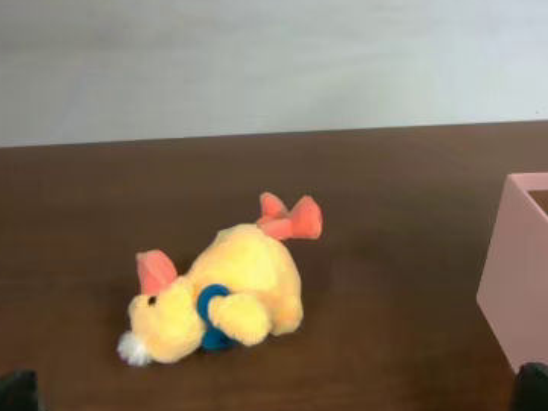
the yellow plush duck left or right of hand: left
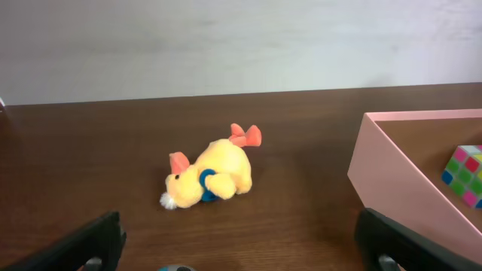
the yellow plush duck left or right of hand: left
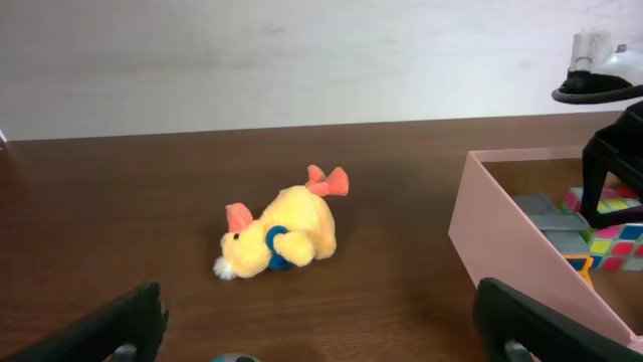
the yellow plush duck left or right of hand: left
